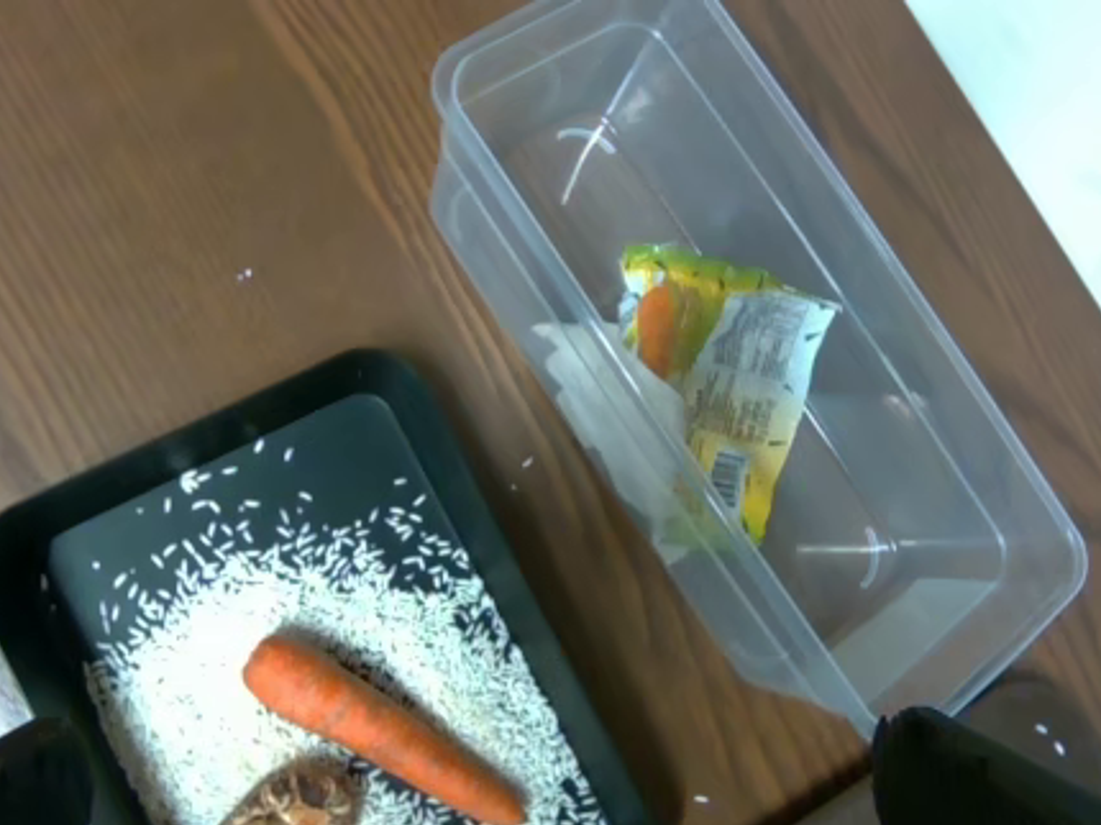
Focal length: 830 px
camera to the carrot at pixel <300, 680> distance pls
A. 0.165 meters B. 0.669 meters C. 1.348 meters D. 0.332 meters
D.
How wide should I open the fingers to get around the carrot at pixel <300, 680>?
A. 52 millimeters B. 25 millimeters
B.
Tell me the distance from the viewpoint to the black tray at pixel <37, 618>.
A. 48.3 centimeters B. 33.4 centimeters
B.
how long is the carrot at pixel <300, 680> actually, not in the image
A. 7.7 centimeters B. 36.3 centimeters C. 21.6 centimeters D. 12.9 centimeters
D.
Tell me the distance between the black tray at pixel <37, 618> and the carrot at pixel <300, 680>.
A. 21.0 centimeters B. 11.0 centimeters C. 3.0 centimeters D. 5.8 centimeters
B.
